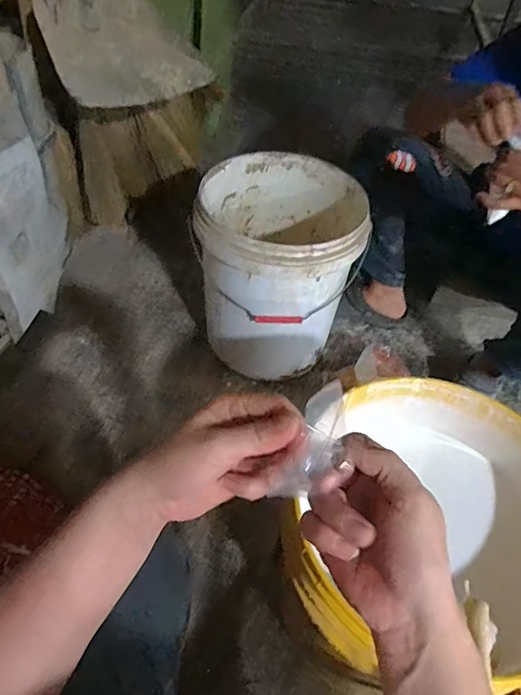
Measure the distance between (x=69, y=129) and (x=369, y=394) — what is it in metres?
1.04

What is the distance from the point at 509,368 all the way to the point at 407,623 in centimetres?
83.1

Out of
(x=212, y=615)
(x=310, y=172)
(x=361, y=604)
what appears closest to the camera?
(x=361, y=604)

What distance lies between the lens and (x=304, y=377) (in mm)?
1068

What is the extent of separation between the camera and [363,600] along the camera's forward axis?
11.34 inches

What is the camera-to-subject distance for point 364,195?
93.6 centimetres

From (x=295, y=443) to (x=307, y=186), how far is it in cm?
82.7

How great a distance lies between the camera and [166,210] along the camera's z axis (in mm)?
1323

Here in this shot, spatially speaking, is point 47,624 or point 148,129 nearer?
point 47,624

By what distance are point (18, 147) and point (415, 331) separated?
911 millimetres

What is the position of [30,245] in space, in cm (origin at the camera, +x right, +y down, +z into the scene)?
(-43.8, -19.4, 95.7)

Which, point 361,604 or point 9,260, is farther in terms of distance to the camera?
point 9,260

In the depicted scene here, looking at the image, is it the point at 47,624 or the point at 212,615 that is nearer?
the point at 47,624

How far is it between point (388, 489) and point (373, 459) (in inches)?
0.75

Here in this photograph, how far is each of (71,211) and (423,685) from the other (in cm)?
118.7

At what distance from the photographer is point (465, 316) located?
1252 millimetres

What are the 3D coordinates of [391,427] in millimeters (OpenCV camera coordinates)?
(170, 104, 654)

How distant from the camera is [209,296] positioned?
100.3cm

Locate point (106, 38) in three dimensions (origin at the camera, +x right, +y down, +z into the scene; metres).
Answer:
(-0.320, -0.642, 1.039)

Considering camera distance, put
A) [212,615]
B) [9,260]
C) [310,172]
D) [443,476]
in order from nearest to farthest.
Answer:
[443,476], [212,615], [9,260], [310,172]

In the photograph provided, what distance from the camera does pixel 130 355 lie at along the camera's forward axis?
3.598 feet

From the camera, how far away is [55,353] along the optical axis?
1042 mm

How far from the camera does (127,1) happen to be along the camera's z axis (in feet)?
3.56
